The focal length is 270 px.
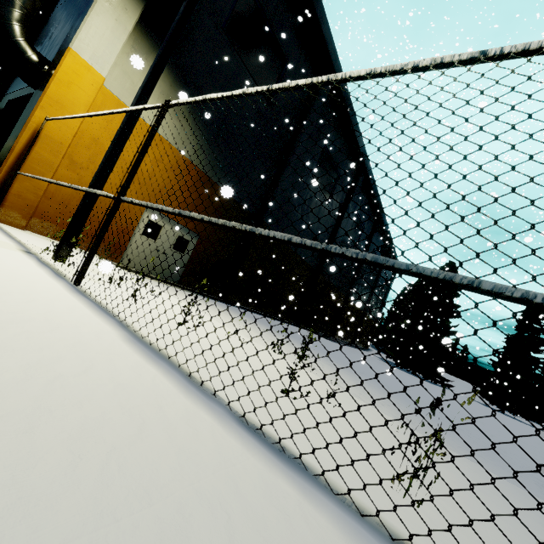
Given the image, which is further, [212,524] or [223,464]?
[223,464]

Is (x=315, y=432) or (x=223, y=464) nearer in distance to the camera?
(x=223, y=464)

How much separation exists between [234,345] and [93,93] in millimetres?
8604

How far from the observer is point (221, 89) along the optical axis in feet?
38.3

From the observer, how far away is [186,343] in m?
3.22

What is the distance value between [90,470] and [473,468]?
3.92 metres

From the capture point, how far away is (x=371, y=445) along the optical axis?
2492mm

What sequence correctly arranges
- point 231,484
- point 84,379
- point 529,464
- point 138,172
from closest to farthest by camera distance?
point 231,484
point 84,379
point 529,464
point 138,172

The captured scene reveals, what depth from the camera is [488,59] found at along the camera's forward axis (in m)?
1.84

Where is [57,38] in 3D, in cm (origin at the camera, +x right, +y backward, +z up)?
(-861, -1091, 936)

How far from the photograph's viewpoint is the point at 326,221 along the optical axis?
75.5 ft

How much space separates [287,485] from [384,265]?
53.8 inches

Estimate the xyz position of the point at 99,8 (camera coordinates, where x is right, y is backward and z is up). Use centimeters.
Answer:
(-472, -746, 724)

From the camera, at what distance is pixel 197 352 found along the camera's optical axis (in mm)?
3051

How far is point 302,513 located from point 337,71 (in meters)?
20.4

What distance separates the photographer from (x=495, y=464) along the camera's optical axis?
4.42m

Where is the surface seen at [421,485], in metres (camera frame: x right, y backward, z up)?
(1.12, -2.04, -1.60)

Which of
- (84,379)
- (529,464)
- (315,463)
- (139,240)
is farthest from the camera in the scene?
(139,240)

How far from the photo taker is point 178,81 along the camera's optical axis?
1016 centimetres

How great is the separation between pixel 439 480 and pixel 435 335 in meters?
34.5

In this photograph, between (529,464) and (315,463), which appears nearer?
(315,463)

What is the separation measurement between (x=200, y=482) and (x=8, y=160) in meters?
9.32

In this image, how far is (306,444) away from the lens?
1.98 meters
